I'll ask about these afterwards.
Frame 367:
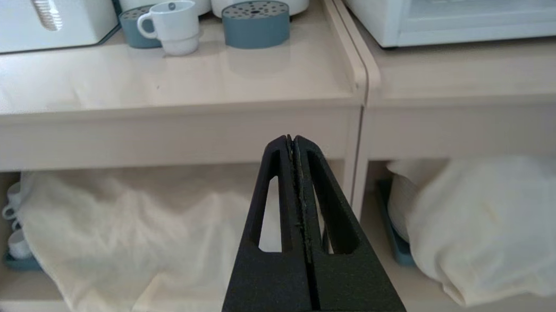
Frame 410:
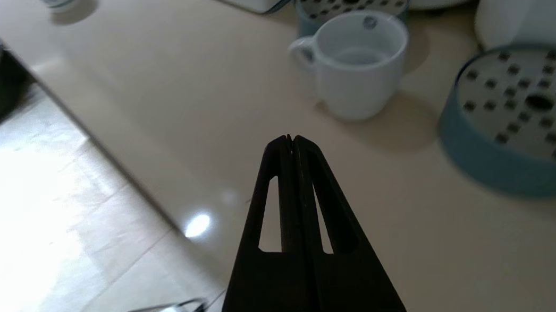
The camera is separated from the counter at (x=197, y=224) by 30.1 centimetres.
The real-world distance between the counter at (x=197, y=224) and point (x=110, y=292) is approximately 109.9 centimetres.
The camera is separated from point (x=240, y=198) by 31.0 centimetres.
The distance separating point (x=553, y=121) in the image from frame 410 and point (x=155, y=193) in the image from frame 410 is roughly 32.9 centimetres.
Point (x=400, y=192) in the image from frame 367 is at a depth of 78.0 centimetres.
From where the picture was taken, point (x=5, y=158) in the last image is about 167.7 centimetres away.
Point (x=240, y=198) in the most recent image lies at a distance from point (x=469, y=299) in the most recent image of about 19.0 centimetres.
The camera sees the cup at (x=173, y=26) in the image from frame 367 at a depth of 54.5 centimetres.
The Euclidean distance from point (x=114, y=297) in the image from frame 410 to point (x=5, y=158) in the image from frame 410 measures 107.4 centimetres.
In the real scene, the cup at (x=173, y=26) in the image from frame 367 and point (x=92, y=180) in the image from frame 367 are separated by 43.9 centimetres, point to point.
